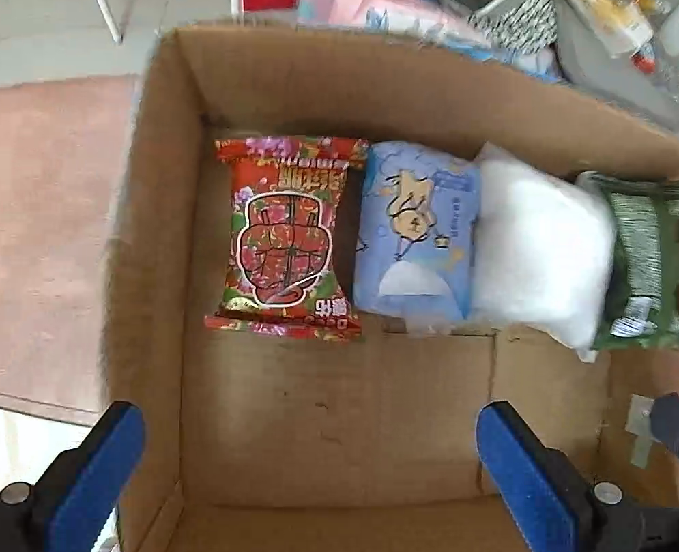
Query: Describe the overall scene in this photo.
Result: An open cardboard box is seen from above with a row of four soft packs along its far side: red, blue, white and green. Two blue-padded gripper fingers reach in from the bottom corners. Outside the box are a pinkish surface on the left and some assorted items at the top.
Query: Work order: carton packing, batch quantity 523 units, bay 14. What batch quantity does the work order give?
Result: 523 units
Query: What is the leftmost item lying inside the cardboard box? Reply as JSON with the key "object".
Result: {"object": "red printed pack with a jacket-like design"}
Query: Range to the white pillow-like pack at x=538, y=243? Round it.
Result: 22 cm
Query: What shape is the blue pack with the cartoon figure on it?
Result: Roughly rectangular with rounded corners
